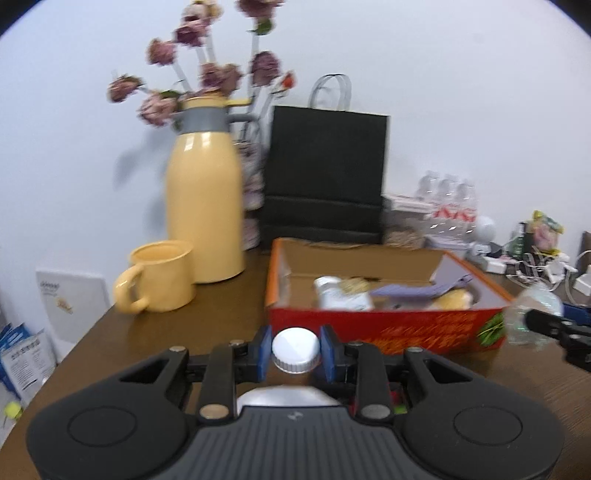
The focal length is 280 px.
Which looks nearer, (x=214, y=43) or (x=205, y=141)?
(x=205, y=141)

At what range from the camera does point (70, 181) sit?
0.644 m

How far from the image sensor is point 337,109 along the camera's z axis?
60.4 cm

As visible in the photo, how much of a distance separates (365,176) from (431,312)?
0.375 metres

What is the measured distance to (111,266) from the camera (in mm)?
752

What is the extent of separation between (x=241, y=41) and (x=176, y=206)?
1.656 ft

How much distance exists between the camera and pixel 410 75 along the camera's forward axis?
1.829 ft

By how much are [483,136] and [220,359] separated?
34.99 inches

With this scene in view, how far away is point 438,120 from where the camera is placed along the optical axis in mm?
603

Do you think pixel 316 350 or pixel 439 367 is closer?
pixel 439 367

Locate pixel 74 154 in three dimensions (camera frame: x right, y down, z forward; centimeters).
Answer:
(-71.8, -36.3, 61.3)

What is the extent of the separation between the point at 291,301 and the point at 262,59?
17.31 inches

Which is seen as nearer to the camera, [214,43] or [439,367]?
[439,367]

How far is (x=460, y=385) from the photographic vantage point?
0.064m

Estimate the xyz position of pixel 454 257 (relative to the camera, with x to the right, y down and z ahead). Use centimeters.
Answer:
(29.9, -1.7, 45.4)

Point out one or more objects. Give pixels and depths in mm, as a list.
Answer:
- white bottle cap (296, 348): 136 mm

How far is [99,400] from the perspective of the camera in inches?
2.10

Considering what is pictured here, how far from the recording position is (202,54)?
0.528 meters
